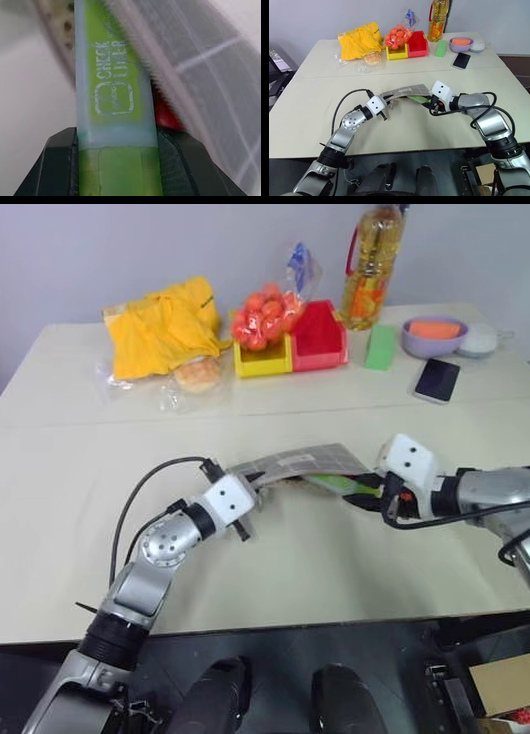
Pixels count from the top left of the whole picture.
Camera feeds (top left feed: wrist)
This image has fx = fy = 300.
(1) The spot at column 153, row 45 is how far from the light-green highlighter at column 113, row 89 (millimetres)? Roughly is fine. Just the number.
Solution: 19
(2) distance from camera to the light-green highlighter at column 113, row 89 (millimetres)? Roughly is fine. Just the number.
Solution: 92
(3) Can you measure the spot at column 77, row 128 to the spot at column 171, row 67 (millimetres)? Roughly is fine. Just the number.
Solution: 35
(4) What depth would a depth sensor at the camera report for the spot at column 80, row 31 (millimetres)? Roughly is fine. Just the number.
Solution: 99
